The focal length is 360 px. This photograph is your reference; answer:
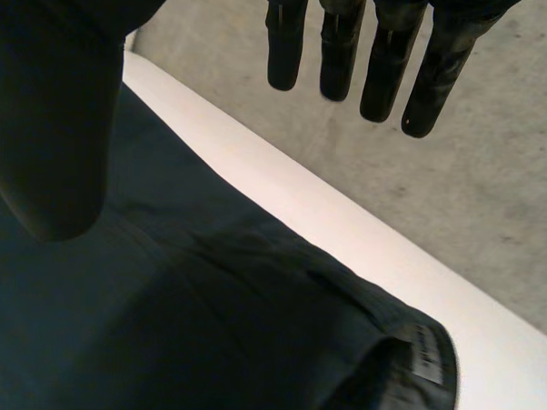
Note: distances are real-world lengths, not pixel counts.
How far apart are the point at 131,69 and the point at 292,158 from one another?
42.6 cm

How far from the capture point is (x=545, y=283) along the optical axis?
0.625 metres

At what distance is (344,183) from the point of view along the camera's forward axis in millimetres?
762

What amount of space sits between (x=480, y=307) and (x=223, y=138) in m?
0.561

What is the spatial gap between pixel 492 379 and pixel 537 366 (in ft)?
0.475

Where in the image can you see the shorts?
(215, 323)

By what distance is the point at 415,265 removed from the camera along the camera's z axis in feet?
2.084

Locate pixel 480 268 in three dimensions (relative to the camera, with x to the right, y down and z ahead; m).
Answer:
(0.390, 0.120, 0.671)

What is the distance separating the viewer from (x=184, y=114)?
72.9cm

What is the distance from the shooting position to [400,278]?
560 mm

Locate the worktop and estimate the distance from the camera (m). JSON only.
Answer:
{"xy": [351, 232], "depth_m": 0.622}

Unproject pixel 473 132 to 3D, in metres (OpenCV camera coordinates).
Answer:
(0.355, -0.129, 0.628)

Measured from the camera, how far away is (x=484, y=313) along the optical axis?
1.964ft

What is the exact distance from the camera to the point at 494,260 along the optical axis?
65.6cm

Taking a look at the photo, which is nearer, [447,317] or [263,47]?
[447,317]

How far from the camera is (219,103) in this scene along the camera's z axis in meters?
0.868

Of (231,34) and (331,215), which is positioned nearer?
(331,215)

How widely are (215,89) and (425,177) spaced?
521 millimetres
